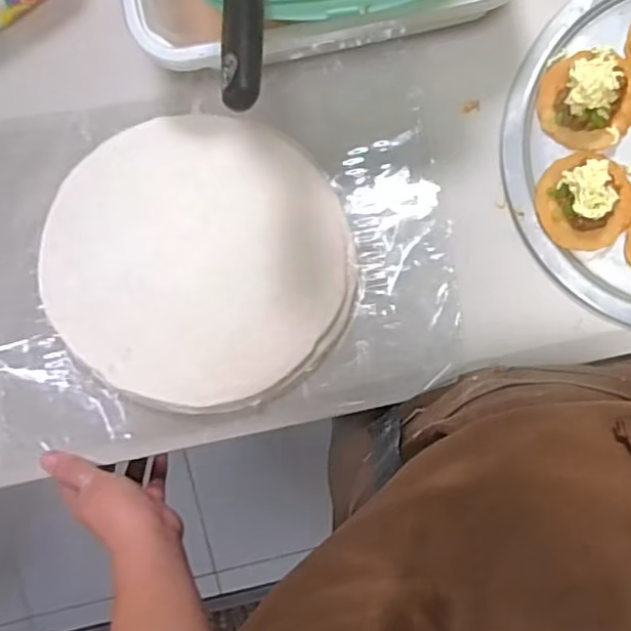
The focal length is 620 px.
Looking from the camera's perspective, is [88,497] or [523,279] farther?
[88,497]

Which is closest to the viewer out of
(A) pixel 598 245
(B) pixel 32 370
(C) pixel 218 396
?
(A) pixel 598 245

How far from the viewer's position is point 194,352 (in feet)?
1.80

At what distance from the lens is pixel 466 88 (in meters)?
0.52

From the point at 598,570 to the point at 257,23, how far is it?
0.33 metres

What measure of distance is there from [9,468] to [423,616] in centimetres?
52.4

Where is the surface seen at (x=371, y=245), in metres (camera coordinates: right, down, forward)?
(0.051, -0.061, 0.529)

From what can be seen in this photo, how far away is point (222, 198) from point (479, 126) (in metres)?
0.23

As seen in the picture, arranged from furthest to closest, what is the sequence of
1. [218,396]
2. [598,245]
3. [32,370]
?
[32,370]
[218,396]
[598,245]

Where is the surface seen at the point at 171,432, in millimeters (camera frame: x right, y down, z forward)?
(-117, 100, 581)

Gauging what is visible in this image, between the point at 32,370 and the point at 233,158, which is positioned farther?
the point at 32,370

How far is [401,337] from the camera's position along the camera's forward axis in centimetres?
52.9

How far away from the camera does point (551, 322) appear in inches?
19.57

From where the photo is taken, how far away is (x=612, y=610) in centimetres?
17.6

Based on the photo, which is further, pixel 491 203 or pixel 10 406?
pixel 10 406

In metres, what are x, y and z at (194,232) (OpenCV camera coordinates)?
(-0.096, -0.072, 0.550)

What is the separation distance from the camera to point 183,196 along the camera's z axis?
21.84 inches

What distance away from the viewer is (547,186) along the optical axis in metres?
0.49

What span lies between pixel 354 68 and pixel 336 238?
15.3 cm

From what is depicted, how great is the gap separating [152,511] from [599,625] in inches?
17.35

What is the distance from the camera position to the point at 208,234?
0.55 m

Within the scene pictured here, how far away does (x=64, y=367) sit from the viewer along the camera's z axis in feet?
1.97

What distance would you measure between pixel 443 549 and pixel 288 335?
32.2 centimetres
